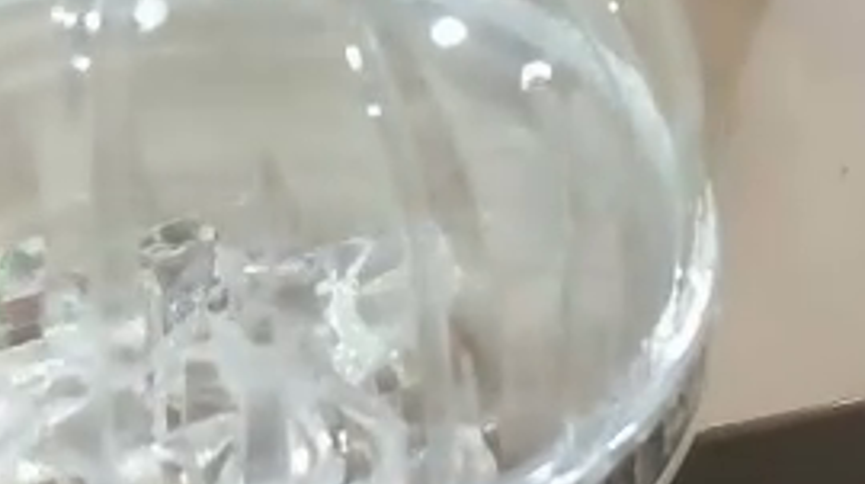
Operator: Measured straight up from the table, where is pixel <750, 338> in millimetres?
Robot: 0 millimeters
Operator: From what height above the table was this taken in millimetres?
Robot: 204 millimeters
